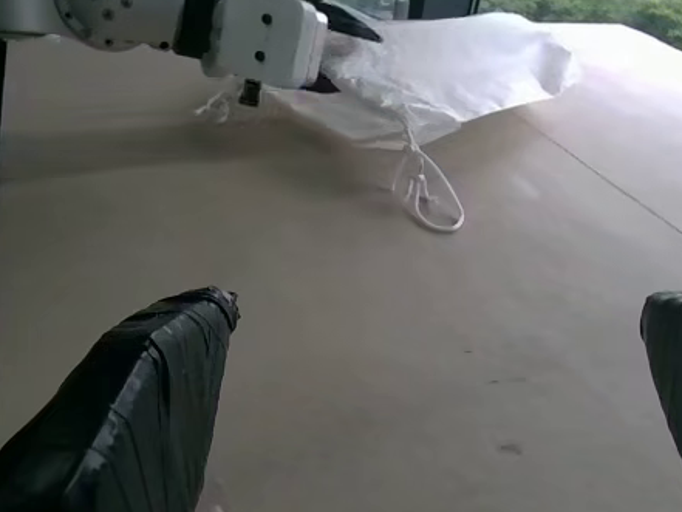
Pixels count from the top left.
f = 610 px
Prompt: From where the camera sits, does the spot at pixel (531,412) lie nearer than the spot at pixel (563,283)? Write 1 for yes and 0 for no.
Response: 1

Prompt: What's the camera depth reading for the spot at pixel (658,118)? (Unit: cm) Reply in plain English.
Response: The camera sees the spot at pixel (658,118) at a depth of 58.2 cm.

Prompt: Give me the range from the camera to the spot at pixel (489,460). (Unit: cm) Reply in plain English.
Response: Looking through the camera, the spot at pixel (489,460) is about 23.5 cm away.

Prompt: How far back is the spot at pixel (175,17) relative to the spot at pixel (183,395), as seen by the camera? (Unit: cm) Reply in plain English.
Response: The camera's distance to the spot at pixel (175,17) is greater than its distance to the spot at pixel (183,395) by 26.3 cm.

Prompt: Distance of the spot at pixel (658,118) relative to the spot at pixel (183,395)? (Unit: cm) Reply in plain English.
Response: The vector from the spot at pixel (183,395) to the spot at pixel (658,118) has a length of 62.2 cm.

Prompt: distance from camera to the spot at pixel (177,500)? (Unit: cm) Reply in plain English.
Response: From the viewpoint of this photo, the spot at pixel (177,500) is 7.8 cm away.

Prompt: Based on this photo, what's the distance between the spot at pixel (489,460) and the spot at pixel (177,500)? (Unit: cm) Reply in plain English.
Response: Taking depth into account, the spot at pixel (489,460) and the spot at pixel (177,500) are 18.2 cm apart.

